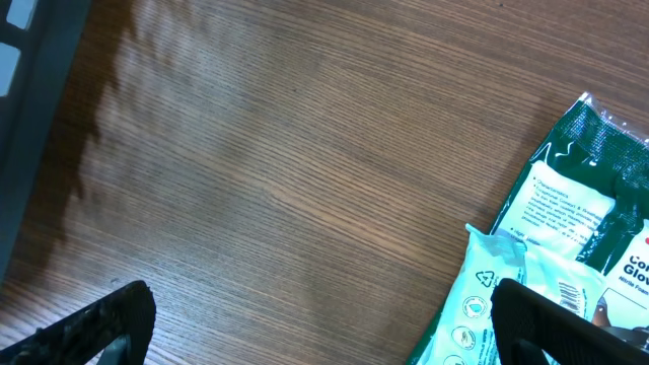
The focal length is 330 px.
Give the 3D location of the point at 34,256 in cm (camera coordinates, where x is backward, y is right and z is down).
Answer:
(-22.3, -20.0, 5.0)

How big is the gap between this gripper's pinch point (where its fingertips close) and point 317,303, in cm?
12.9

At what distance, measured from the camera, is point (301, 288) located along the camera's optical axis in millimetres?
216

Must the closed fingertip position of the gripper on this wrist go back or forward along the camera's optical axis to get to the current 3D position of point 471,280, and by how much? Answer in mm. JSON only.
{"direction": "forward", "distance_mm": 87}

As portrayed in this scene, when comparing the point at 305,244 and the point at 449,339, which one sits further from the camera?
the point at 305,244

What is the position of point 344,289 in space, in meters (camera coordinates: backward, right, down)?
(-0.215, 0.012, 0.069)

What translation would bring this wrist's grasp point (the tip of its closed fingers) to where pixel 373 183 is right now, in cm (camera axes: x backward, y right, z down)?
(-11.7, 3.2, -3.4)

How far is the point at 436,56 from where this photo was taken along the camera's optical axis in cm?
20.9

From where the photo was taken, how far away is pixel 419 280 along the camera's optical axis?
213 millimetres

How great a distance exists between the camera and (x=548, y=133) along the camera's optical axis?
20.7 cm

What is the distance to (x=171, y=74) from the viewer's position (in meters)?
0.216

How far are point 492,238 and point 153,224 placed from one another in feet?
0.702

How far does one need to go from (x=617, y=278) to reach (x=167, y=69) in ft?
1.020

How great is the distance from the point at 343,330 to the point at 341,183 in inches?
3.81

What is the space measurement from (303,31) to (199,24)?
0.069m

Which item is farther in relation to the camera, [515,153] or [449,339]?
[515,153]

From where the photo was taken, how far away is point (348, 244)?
0.703 ft

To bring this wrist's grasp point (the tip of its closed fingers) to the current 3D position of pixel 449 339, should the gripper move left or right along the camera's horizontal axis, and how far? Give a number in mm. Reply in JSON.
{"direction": "right", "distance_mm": 71}

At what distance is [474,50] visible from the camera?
208mm

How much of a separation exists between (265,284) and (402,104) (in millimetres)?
147

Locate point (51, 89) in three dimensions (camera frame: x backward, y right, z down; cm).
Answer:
(-21.6, -18.2, -6.2)

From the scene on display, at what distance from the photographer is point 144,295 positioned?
0.277ft

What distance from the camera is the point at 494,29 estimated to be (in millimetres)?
207

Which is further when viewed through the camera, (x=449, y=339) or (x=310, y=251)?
(x=310, y=251)

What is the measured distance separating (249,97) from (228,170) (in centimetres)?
5.0
